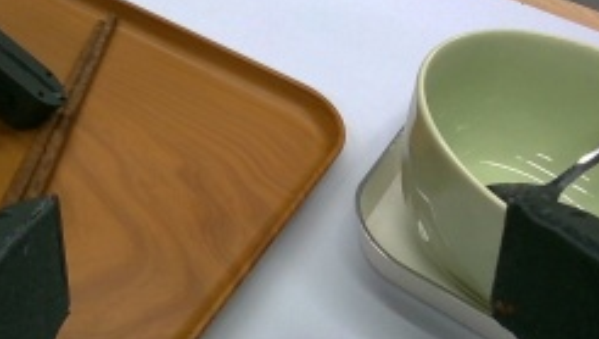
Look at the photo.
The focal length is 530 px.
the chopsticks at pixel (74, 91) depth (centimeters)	24
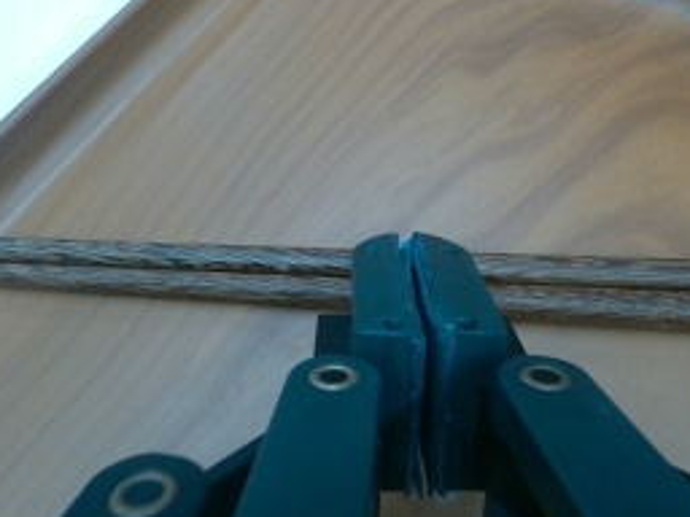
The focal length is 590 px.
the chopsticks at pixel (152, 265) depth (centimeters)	12
